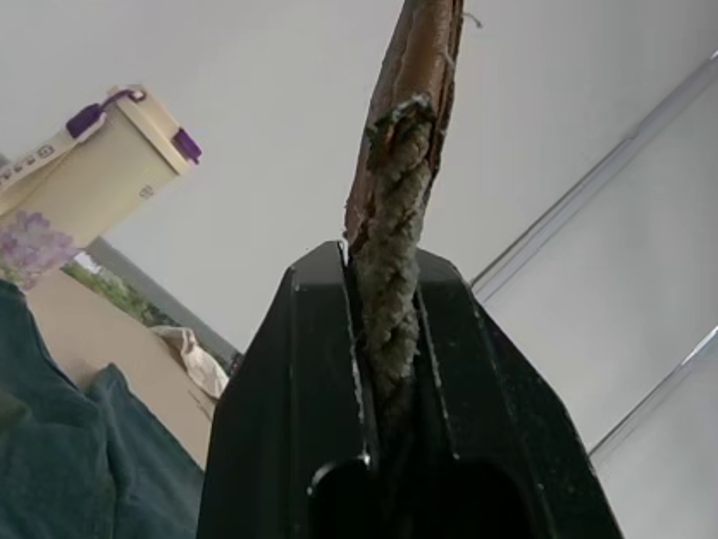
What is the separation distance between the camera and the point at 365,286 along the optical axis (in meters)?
0.07

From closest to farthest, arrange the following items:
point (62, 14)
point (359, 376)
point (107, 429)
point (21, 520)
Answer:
point (359, 376) → point (21, 520) → point (107, 429) → point (62, 14)

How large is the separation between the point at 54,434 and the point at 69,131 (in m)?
0.23

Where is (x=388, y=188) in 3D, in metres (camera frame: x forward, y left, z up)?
(0.067, -0.003, 0.008)

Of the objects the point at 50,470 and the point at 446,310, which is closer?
the point at 446,310

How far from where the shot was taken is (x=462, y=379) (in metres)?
0.06

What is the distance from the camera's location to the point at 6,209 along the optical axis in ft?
1.53

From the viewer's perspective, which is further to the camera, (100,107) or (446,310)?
(100,107)

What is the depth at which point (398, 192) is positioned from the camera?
0.07m

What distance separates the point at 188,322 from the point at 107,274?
22.7cm

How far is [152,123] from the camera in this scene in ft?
1.60

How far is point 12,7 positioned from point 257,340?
2.474 ft

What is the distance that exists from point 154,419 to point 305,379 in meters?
0.53

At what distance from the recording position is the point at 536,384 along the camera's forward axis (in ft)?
0.22

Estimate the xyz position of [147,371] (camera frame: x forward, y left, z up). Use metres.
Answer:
(0.677, 0.215, -0.103)

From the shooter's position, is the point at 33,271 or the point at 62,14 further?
the point at 62,14

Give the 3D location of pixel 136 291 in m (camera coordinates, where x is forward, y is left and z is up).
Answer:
(1.032, 0.346, -0.035)

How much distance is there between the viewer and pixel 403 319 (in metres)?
0.07

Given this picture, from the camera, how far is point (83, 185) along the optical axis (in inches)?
18.82

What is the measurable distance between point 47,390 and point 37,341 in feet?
0.19

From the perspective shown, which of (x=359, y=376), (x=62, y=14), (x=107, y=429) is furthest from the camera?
(x=62, y=14)

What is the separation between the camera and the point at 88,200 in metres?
0.48
